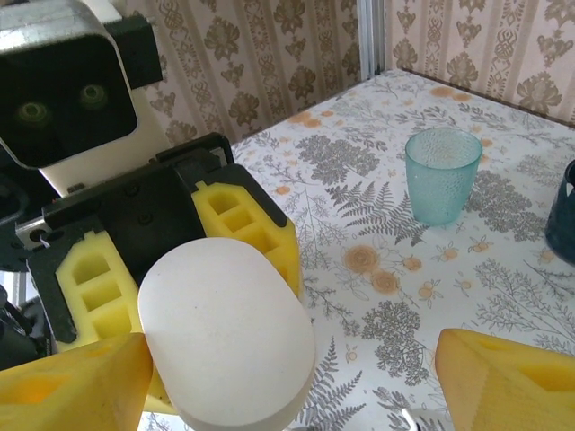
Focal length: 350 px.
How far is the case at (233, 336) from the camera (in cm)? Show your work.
Actual span ≈ 4.0 cm
Endpoints: (153, 363), (305, 312)
Apparent span = √((305 - 153)² + (363 - 312)²) = 160 px
Distance from the camera = focal length × actual span / apparent span = 350 × 4.0 / 160 = 8.8 cm
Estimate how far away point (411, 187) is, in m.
0.40
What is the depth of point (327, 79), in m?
0.78
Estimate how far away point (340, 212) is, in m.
0.47
